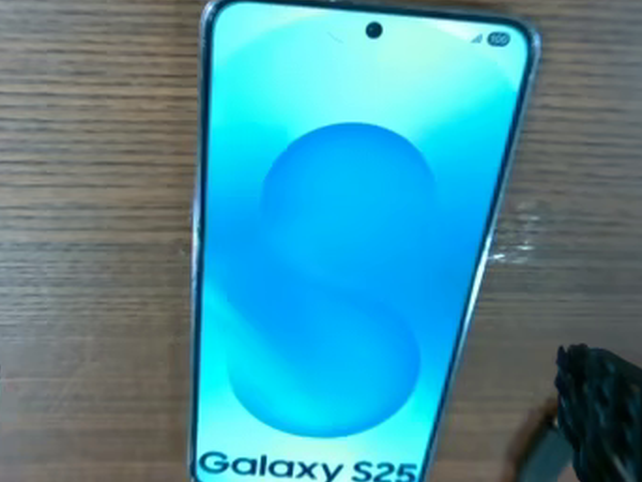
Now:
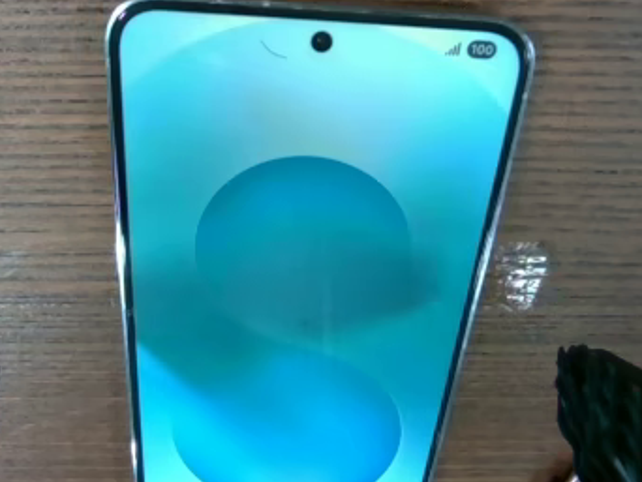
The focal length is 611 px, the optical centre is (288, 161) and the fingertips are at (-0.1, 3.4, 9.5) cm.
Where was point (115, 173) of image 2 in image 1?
[199, 136]
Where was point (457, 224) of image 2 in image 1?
[473, 183]
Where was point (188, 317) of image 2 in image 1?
[252, 262]
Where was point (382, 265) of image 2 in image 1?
[412, 219]
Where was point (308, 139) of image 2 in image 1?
[359, 108]
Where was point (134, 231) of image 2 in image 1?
[211, 185]
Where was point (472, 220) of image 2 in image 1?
[485, 181]
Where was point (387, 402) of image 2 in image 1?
[410, 341]
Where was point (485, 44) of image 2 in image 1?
[501, 34]
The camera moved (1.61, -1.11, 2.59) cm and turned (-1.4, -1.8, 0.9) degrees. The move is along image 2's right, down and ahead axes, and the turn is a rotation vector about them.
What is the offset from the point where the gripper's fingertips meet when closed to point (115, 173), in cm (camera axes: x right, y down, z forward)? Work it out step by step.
Same point in image 1: (199, 136)
Lens distortion: small
With the camera's turn undone = (199, 136) rotated by (1.4, 1.8, -0.9) degrees = (218, 122)
Shift in x = 218 − 115 = 103 px
Pixels from centre = 218 − 288 = -70 px
Depth = (focal length × move right − pixels from centre × move ahead) ÷ shift = (611 × 1.61 − (-70) × 2.59) ÷ 103 = (983.71 − (-181.3)) ÷ 103 = 1165.01 ÷ 103 = 11.3 cm
Right of the camera = (x − centre x) × depth ÷ focal length = (115 − 288) × 11.3 ÷ 611 = -3.2 cm
Down from the camera = (y − centre y) × depth ÷ focal length = (173 − 161) × 11.3 ÷ 611 = 0.2 cm
From the fingertips = (right, down, depth) − fingertips = (-3.2, 0.2, 11.3) − (-0.1, 3.4, 9.5) = (-3.1, -3.2, 1.8) cm
Would closing now pinch that exact spot? no
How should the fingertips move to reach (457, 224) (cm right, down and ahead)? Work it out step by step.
Same point in image 1: (473, 183)
Lens distortion: small
With the camera's turn undone = (473, 183) rotated by (1.4, 1.8, -0.9) degrees = (494, 165)
Shift in y = 165 − 224 = -59 px
Pixels from centre = 165 − 161 = 4 px
Depth = (focal length × move down − pixels from centre × move ahead) ÷ shift = (611 × (-1.11) − 4 × 2.59) ÷ (-59) = (-678.21 − 10.36) ÷ (-59) = -688.57 ÷ (-59) = 11.7 cm
Right of the camera = (x − centre x) × depth ÷ focal length = (457 − 288) × 11.7 ÷ 611 = 3.2 cm
Down from the camera = (y − centre y) × depth ÷ focal length = (224 − 161) × 11.7 ÷ 611 = 1.2 cm
From the fingertips = (right, down, depth) − fingertips = (3.2, 1.2, 11.7) − (-0.1, 3.4, 9.5) = (3.3, -2.2, 2.2) cm
Would closing now pinch that exact spot? no
